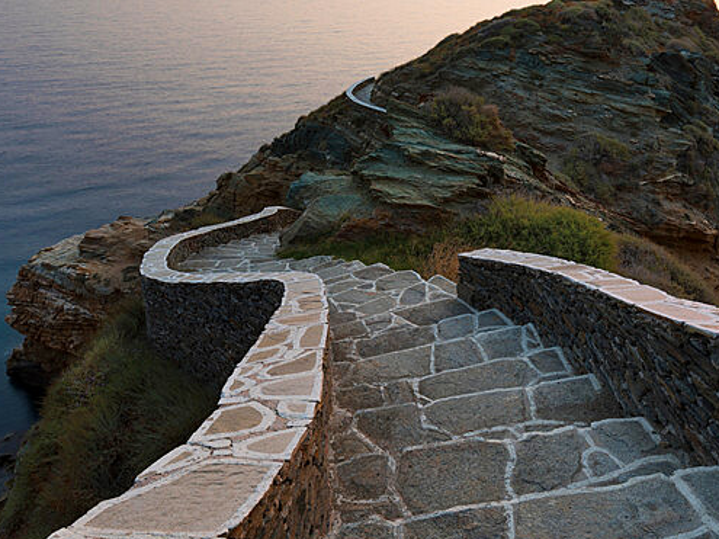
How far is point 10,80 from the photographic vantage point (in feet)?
241

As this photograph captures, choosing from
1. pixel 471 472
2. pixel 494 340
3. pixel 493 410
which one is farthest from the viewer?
pixel 494 340

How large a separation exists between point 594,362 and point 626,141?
46.2ft

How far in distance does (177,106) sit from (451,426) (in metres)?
62.3

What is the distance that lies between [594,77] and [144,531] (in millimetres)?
20086

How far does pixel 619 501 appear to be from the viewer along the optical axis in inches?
146

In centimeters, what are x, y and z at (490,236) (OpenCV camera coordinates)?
(203, -53, 1053)

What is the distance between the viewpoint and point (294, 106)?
62352mm

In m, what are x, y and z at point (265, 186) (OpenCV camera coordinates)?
(-2.28, -2.11, 17.62)

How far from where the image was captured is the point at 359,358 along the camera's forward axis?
6848 mm

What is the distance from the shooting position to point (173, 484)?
313 cm

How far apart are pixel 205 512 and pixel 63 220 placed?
38.1 meters

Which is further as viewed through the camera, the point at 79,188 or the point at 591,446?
the point at 79,188

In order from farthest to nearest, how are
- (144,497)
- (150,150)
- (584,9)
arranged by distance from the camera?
(150,150)
(584,9)
(144,497)

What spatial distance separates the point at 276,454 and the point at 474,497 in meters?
1.30

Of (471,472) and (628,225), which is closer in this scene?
(471,472)

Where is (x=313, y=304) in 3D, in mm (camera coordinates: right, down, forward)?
(-418, 314, 6868)

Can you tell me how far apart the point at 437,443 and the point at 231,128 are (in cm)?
5461

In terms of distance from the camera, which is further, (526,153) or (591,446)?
(526,153)

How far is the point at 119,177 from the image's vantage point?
4462 cm

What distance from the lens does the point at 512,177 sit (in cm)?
1253

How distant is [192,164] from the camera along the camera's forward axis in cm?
4812

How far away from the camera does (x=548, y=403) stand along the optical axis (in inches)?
207
